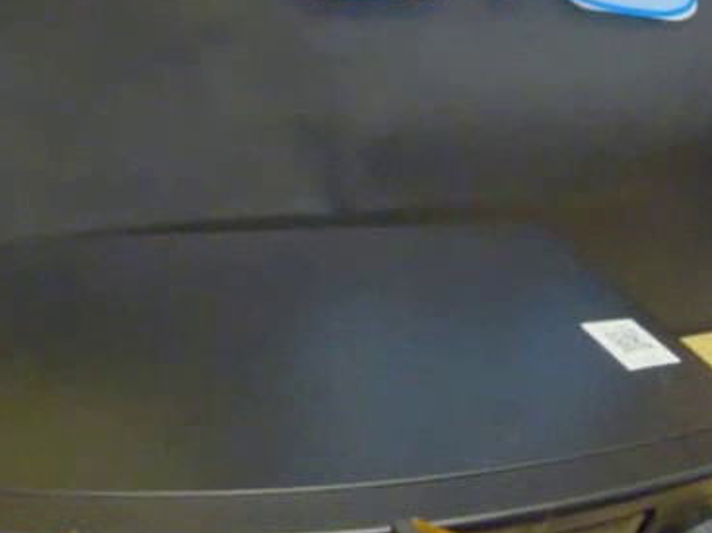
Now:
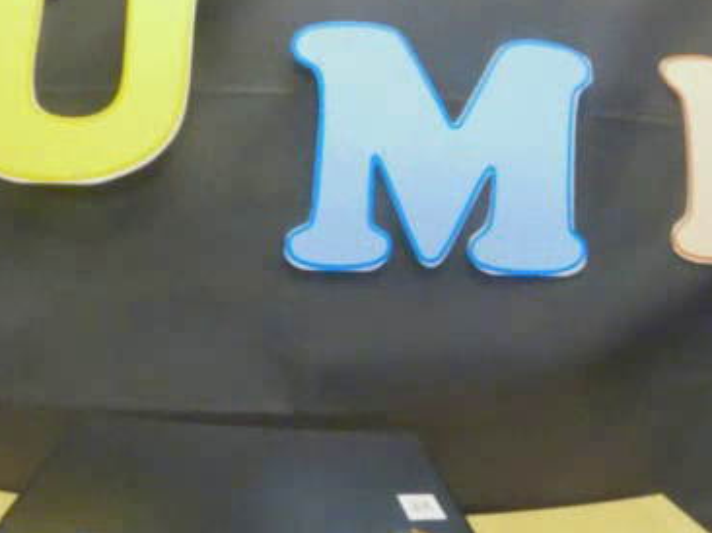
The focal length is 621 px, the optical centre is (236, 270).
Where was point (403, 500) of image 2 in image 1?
[593, 332]
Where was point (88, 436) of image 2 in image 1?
[9, 280]
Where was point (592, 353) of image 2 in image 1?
[711, 135]
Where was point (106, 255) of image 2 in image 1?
[24, 13]
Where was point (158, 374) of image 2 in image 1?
[123, 183]
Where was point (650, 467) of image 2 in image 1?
out of view
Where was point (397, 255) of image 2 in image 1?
out of view
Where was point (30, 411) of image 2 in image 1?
out of view
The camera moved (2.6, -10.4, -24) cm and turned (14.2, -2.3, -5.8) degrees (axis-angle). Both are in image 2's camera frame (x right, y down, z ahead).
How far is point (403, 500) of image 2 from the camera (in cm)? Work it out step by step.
Same point in image 1: (593, 332)
Lens distortion: too large to triangulate
Estimated depth ≈ 44.7 cm
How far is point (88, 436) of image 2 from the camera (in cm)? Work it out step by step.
Same point in image 1: (9, 280)
Lens distortion: too large to triangulate
Estimated depth ≈ 55.4 cm
